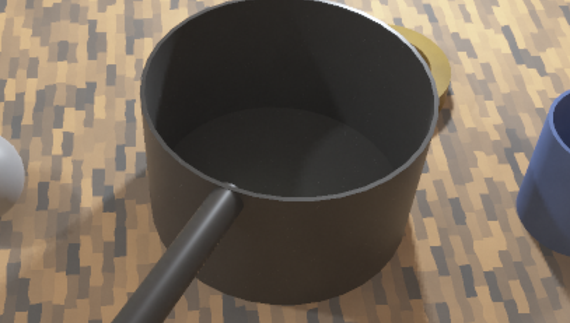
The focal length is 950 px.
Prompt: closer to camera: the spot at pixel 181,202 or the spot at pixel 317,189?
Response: spot at pixel 181,202

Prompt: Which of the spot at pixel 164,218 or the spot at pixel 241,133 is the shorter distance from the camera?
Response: spot at pixel 164,218

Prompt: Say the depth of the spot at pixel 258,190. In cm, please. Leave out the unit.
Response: 71.7

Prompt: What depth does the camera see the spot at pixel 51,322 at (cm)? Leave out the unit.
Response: 63.2

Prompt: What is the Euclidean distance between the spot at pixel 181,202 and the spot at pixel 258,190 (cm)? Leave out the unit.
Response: 11.6

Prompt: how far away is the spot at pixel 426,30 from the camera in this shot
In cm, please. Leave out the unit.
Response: 86.5

